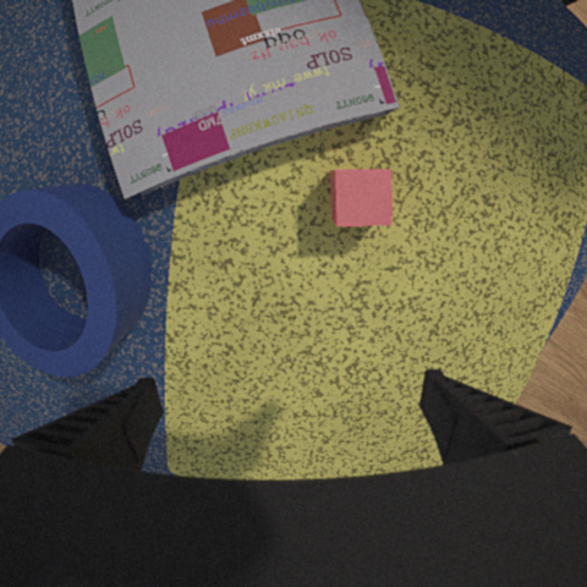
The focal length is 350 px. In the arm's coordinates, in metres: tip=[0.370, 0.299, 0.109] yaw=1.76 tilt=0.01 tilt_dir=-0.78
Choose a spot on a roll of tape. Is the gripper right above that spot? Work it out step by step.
Roll of tape: pixel (99, 258)
Where the gripper would land: (292, 301)
Gap right in the picture ≈ -0.091 m
Gap up in the picture ≈ 0.043 m
Picture right, in the arm's axes = (cos(yaw), sin(yaw)) = (cos(1.76), sin(1.76)) = (-0.188, 0.982)
Picture up, in the arm's axes = (-sin(yaw), cos(yaw)) = (-0.982, -0.188)
Move = gap right × picture right + gap up × picture up = -0.091 × (-0.188, 0.982) + 0.043 × (-0.982, -0.188) = (-0.025, -0.097) m
Target = tip + move = (0.370, 0.299) + (-0.025, -0.097) = (0.345, 0.202) m
Distance to move = √((-0.025)² + (-0.097)²) = 0.100 m
Lined up (within 0.02 m)? 0.100 ≥ 0.02, so no
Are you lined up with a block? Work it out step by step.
Block: pixel (361, 197)
Where the gripper would land: (292, 301)
Gap right in the picture ≈ 0.036 m
Gap up in the picture ≈ 0.062 m
Picture right, in the arm's axes = (cos(yaw), sin(yaw)) = (cos(1.76), sin(1.76)) = (-0.188, 0.982)
Picture up, in the arm's axes = (-sin(yaw), cos(yaw)) = (-0.982, -0.188)
Move = gap right × picture right + gap up × picture up = 0.036 × (-0.188, 0.982) + 0.062 × (-0.982, -0.188) = (-0.068, 0.024) m
Target = tip + move = (0.370, 0.299) + (-0.068, 0.024) = (0.302, 0.323) m
Distance to move = √((-0.068)² + 0.024²) = 0.072 m
Lined up (within 0.02 m)? 0.072 ≥ 0.02, so no
